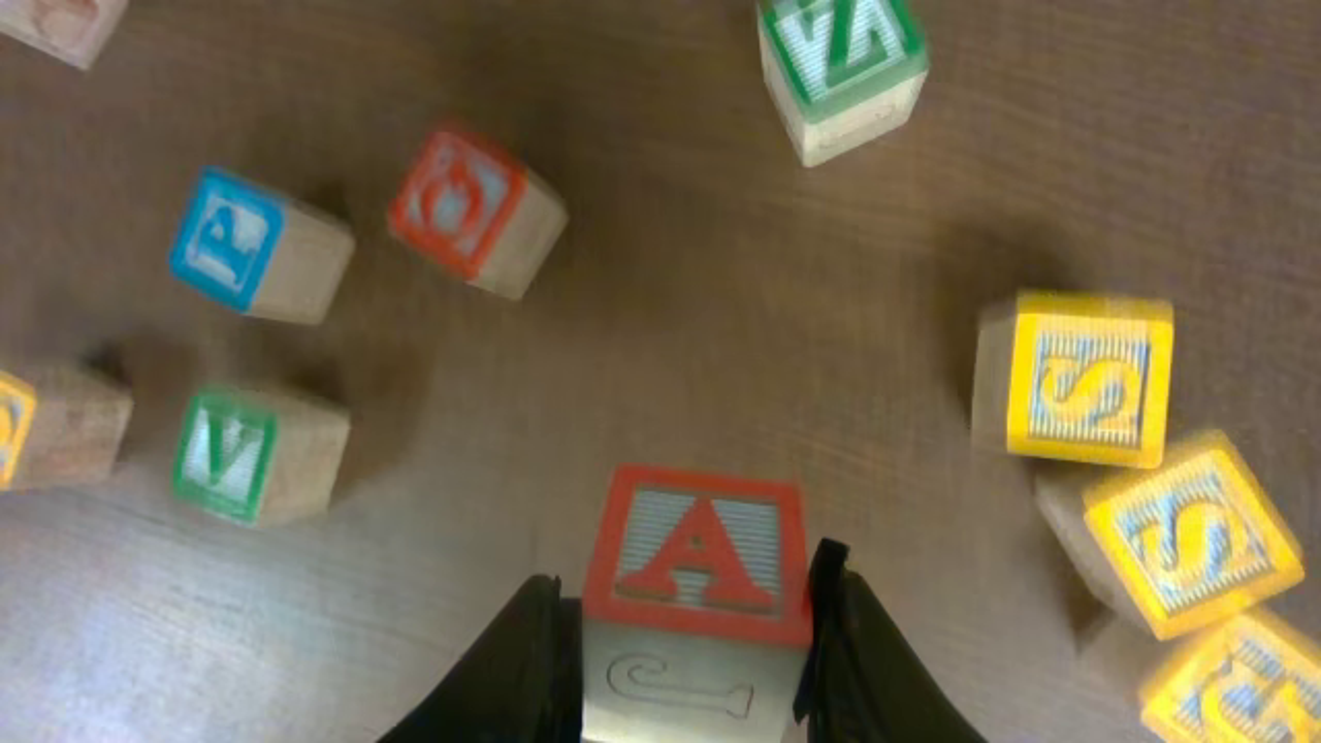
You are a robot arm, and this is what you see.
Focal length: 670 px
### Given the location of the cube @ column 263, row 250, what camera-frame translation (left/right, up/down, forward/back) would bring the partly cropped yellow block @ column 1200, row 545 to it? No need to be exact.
left 220 millimetres, up 69 millimetres, forward 49 millimetres

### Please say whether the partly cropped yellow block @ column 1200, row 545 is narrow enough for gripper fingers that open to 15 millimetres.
no

